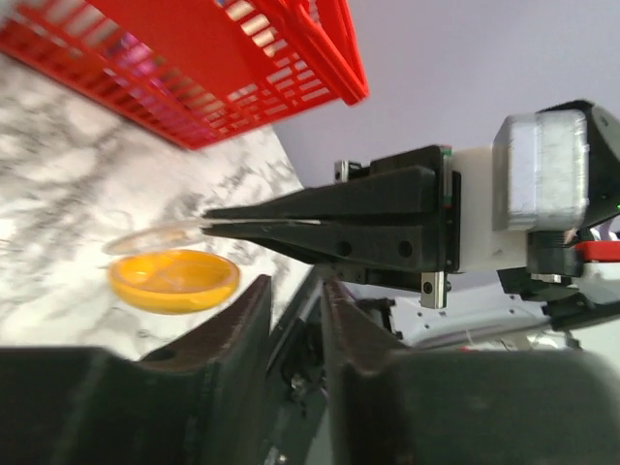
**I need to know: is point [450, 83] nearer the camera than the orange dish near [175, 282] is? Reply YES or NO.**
NO

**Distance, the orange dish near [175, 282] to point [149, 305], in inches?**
approx 1.4 inches

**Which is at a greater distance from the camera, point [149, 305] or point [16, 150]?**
The more distant is point [16, 150].

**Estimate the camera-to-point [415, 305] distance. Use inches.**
Depth: 20.5 inches.

